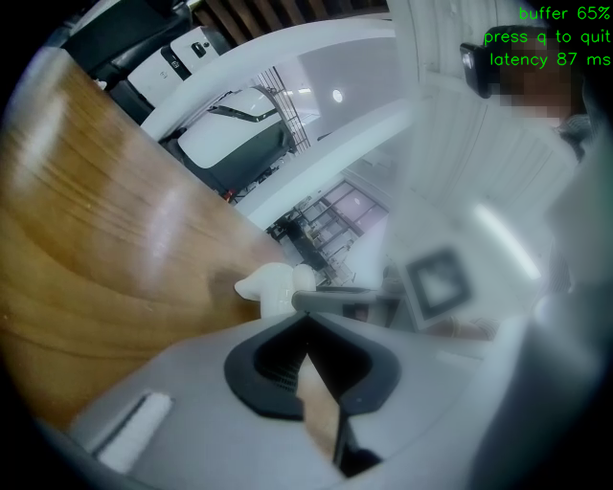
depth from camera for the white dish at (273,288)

18.6 centimeters.

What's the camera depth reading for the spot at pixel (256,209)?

Looks like 94.7 centimeters.

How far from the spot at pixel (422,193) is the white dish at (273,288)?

Around 292.3 centimeters, point to point.

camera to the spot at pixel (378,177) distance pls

Approximately 540.2 centimeters.

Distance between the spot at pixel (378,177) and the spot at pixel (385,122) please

Best guess: 537.5 centimeters.

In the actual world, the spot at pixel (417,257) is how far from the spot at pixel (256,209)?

It comes to 97.6 centimeters.

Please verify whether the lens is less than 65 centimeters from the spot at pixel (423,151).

no

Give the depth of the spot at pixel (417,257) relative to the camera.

11.2 centimeters from the camera.

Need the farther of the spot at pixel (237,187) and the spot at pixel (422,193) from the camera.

The spot at pixel (422,193) is more distant.

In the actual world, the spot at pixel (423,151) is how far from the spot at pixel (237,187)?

Close to 240.8 centimeters.

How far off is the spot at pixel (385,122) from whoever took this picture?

Around 92.3 centimeters.

